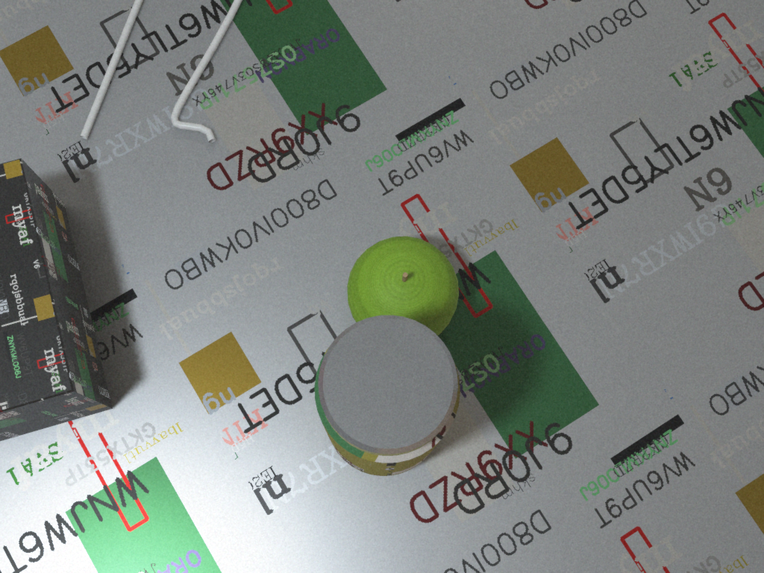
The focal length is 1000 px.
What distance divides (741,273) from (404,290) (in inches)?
8.00

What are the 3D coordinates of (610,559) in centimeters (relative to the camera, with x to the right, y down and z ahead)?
(12.1, 14.5, 52.9)

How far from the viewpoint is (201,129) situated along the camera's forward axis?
57.8 cm

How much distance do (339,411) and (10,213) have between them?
207 millimetres

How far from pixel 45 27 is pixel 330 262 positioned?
225 millimetres

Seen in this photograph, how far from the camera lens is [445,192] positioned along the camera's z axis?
57.5cm

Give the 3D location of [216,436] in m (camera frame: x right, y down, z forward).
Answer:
(-0.090, 0.081, 0.541)

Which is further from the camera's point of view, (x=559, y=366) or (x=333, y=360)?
(x=559, y=366)

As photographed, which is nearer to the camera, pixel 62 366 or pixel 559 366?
pixel 62 366

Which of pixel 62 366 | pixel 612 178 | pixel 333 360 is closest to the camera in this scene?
pixel 333 360

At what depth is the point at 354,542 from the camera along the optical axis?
52.9 centimetres

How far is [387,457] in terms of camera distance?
0.42 metres

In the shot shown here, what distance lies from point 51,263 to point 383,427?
0.20m

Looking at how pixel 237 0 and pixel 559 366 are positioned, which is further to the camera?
pixel 237 0

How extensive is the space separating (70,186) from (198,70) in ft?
0.33

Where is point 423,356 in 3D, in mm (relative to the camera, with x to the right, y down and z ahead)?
(17, 29, 411)

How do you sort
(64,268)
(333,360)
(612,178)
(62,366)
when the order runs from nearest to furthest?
(333,360), (62,366), (64,268), (612,178)

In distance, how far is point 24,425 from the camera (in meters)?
0.52

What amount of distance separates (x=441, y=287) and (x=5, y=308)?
215 millimetres

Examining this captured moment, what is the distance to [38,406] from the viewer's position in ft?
1.58

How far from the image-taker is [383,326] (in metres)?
0.41

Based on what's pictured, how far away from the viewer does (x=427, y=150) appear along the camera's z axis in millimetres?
581

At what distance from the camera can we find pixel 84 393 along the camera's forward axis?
0.49 metres
